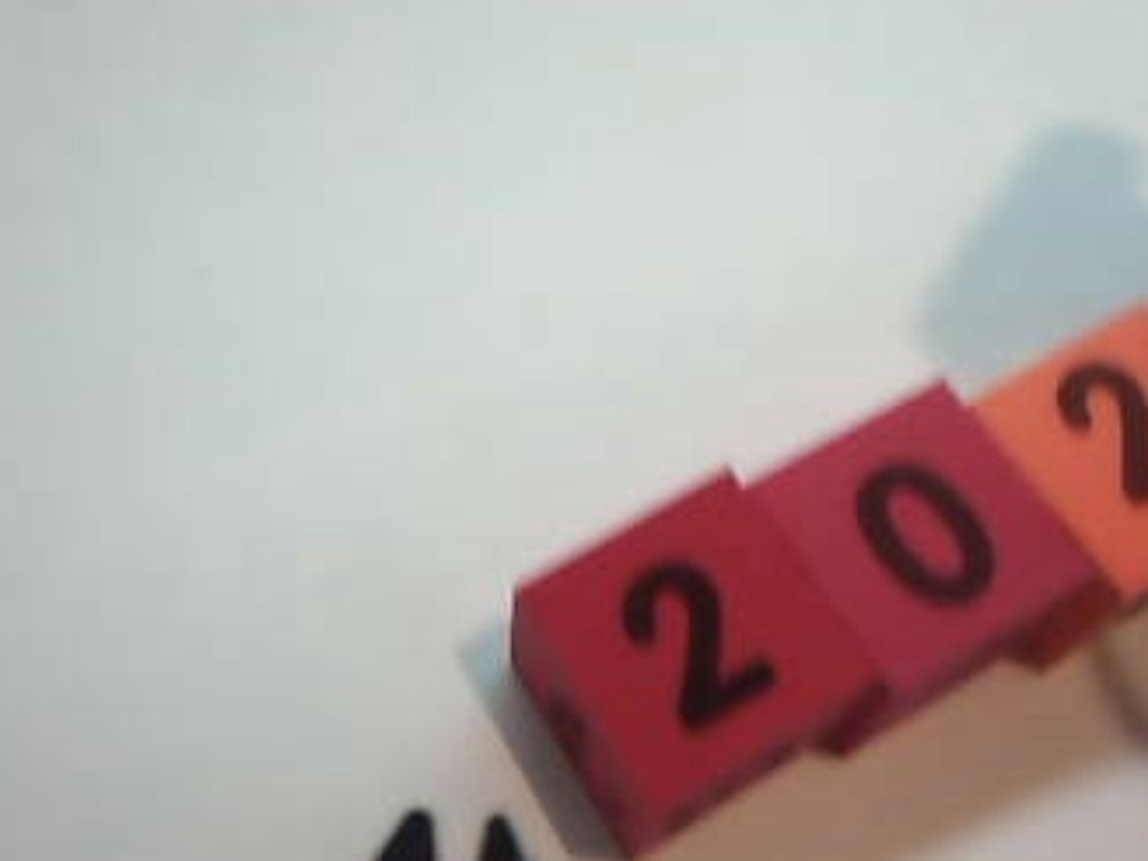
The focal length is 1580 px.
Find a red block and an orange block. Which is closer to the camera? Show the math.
Red block: pixel (684, 656), depth ≈ 29.6 cm
Orange block: pixel (1125, 428), depth ≈ 33.0 cm
Depths: 29.6 < 33.0
Answer: red block
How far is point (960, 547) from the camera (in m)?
0.313
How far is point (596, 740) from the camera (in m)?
0.295
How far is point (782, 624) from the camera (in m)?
0.301
